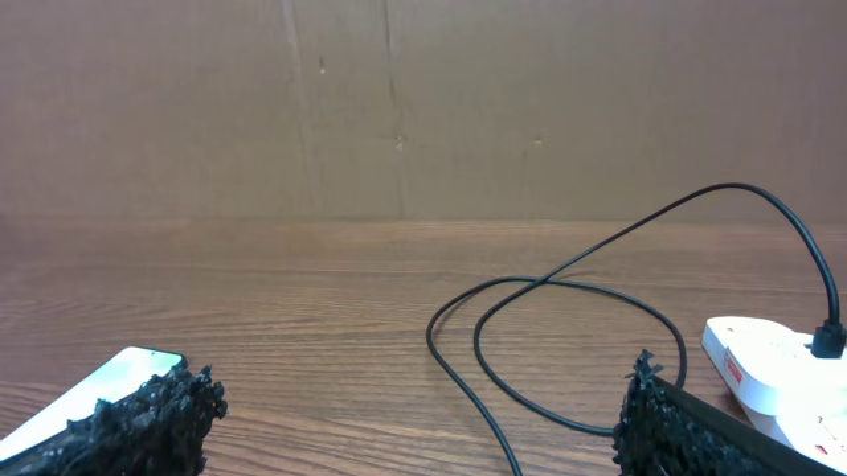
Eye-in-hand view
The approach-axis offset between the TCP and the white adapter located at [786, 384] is 127 mm.
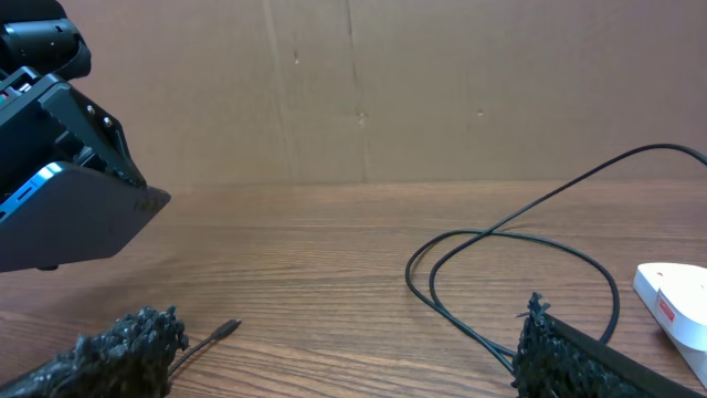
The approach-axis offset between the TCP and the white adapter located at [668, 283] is 175 mm.
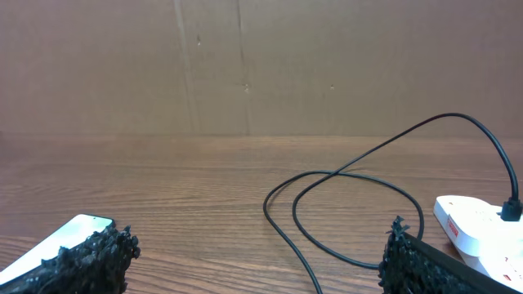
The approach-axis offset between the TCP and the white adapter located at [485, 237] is 127 mm.
